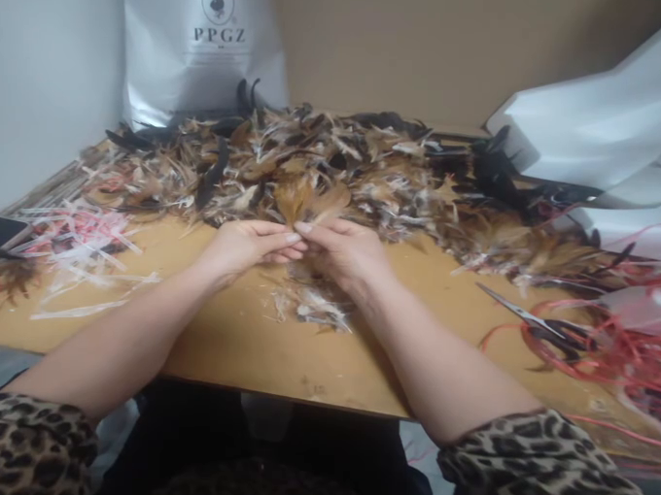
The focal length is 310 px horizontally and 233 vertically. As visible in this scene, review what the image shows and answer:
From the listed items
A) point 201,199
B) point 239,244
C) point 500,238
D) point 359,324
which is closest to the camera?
point 239,244

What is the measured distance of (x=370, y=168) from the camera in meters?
0.445

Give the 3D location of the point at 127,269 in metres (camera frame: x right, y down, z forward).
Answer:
(-0.245, 0.035, 0.328)

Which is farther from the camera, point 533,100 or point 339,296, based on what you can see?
point 533,100

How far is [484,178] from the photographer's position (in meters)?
0.641

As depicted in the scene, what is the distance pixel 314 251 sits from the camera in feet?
1.141

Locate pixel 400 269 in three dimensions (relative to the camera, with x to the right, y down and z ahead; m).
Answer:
(0.091, 0.041, 0.456)

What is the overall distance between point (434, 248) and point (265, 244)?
266 mm

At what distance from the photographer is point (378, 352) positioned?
33.5 centimetres

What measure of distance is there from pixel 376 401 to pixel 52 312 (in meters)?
0.349

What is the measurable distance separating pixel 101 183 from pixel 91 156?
0.113 meters

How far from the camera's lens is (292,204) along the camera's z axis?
12.50 inches

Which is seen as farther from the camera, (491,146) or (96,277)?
(491,146)

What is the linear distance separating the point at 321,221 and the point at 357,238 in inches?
1.68

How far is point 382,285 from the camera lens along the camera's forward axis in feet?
0.981

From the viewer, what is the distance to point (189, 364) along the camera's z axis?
0.882 feet

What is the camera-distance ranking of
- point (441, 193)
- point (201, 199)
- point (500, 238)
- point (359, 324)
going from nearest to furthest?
point (359, 324) → point (201, 199) → point (500, 238) → point (441, 193)

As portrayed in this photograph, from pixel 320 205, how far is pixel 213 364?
0.236m

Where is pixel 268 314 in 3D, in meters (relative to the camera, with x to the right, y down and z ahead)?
(-0.069, 0.100, 0.330)

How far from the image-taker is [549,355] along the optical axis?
384mm

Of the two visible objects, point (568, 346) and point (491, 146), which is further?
point (491, 146)

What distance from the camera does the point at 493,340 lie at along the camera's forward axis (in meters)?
0.390

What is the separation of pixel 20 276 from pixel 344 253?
1.181 ft
